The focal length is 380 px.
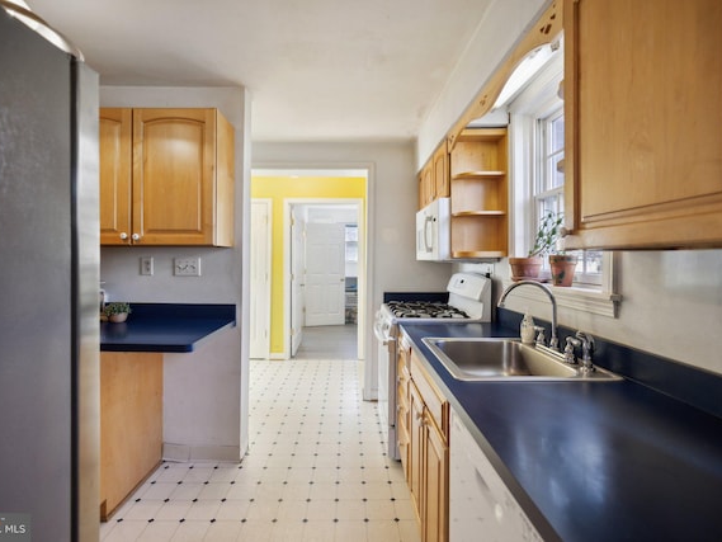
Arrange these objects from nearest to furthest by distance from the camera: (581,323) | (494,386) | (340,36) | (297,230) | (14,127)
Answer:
(14,127)
(494,386)
(581,323)
(340,36)
(297,230)

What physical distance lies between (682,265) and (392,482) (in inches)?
69.6

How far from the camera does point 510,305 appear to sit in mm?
2157

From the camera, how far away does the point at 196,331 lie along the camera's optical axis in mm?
1936

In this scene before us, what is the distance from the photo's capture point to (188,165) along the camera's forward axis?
2.10 metres

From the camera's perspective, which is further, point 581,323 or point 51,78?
point 581,323

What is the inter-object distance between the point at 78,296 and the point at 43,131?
0.28 m

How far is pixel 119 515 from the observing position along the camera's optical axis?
71.9 inches

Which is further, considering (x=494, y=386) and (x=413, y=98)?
(x=413, y=98)

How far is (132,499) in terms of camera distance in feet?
6.41

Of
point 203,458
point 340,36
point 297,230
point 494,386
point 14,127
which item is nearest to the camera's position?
point 14,127

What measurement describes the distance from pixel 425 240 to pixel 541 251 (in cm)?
89

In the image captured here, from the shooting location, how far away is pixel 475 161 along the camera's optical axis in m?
2.43

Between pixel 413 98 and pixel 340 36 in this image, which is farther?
pixel 413 98

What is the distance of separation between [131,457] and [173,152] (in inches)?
66.4

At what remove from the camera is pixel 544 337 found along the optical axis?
1704mm

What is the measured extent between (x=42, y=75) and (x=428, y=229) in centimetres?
229

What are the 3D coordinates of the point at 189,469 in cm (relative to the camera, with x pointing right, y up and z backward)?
(-104, -120, -227)

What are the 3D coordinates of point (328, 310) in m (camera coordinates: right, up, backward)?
(-0.63, -0.74, -7.10)

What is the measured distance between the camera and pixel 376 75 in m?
2.21

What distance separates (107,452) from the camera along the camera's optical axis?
1.82 m

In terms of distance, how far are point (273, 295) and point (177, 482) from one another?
110 inches

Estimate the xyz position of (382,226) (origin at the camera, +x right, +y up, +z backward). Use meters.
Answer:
(0.19, 0.40, -3.40)
